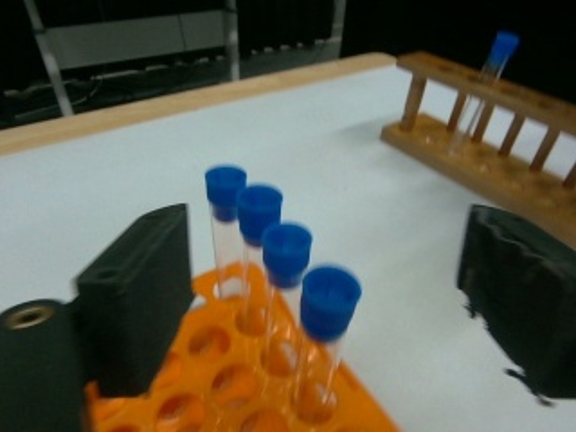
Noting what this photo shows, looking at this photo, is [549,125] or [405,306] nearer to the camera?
[405,306]

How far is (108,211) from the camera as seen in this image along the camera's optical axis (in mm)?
306

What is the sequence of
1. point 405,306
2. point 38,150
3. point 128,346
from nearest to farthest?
point 128,346 < point 405,306 < point 38,150

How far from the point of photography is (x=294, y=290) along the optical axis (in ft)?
0.445

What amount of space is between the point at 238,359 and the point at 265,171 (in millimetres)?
217

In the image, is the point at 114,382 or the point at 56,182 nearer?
the point at 114,382

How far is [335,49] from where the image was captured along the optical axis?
2.583 meters

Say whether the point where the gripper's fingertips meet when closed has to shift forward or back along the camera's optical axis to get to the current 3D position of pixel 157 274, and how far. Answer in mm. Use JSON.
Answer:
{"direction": "back", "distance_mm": 36}

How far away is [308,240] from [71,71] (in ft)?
7.161

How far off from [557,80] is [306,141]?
866 millimetres

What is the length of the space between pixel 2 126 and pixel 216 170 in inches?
72.80

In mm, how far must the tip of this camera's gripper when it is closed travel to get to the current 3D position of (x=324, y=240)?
180

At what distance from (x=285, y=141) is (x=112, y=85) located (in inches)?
74.04

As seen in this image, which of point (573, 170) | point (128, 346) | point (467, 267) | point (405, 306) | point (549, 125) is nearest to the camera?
point (128, 346)

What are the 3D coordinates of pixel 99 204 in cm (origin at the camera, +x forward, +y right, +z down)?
(31.2, -15.0, -0.9)

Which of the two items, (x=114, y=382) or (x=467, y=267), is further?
(x=467, y=267)

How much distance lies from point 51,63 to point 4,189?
1.399m

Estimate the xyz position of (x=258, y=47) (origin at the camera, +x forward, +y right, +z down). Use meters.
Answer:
(2.372, -0.180, -1.022)

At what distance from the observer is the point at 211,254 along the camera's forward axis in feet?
0.903

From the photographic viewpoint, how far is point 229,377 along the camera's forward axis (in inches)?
6.28

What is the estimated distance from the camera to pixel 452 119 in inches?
15.62

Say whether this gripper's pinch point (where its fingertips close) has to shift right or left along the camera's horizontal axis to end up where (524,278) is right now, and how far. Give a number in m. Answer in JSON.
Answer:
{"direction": "right", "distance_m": 0.036}

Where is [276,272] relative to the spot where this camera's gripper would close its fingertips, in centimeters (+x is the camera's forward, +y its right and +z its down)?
(1.4, -1.4, 1.1)

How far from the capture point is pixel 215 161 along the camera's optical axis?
36.6 centimetres

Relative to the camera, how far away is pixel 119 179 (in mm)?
338

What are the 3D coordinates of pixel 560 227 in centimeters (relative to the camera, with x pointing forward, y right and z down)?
(29.8, 21.0, 0.9)

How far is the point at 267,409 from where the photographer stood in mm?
149
